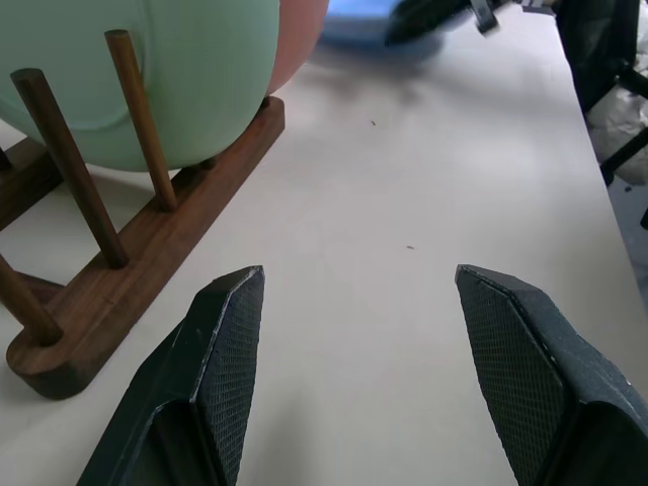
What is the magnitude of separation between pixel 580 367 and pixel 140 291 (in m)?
0.151

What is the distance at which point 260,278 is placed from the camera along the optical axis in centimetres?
10.6

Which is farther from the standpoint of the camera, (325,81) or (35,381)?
(325,81)

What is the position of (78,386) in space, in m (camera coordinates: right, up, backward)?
(-0.087, -0.050, -0.140)

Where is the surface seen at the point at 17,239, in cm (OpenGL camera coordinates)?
(-15.0, 0.3, -19.3)

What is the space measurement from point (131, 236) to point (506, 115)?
0.918ft

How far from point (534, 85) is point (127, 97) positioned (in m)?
0.341

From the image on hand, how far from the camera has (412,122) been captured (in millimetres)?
292

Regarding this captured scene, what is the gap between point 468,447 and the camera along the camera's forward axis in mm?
133

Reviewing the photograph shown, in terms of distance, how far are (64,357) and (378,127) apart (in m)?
0.232

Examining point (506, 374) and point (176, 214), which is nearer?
point (506, 374)

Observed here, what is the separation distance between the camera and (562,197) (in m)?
0.239

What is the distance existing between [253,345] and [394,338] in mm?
85

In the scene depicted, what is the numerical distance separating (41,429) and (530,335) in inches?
6.05

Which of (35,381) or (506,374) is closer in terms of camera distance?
(506,374)

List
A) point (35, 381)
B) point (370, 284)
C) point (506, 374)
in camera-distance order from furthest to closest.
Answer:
point (370, 284)
point (35, 381)
point (506, 374)

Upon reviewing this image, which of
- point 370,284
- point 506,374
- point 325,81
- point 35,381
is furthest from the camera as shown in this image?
point 325,81

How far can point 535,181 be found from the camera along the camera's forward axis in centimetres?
24.9

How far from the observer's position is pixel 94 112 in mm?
168

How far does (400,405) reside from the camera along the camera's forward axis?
0.144 metres

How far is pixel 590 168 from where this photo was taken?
26.4 cm

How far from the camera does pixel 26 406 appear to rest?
0.138 meters

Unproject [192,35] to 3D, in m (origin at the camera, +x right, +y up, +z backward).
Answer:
(-0.045, 0.072, -0.136)
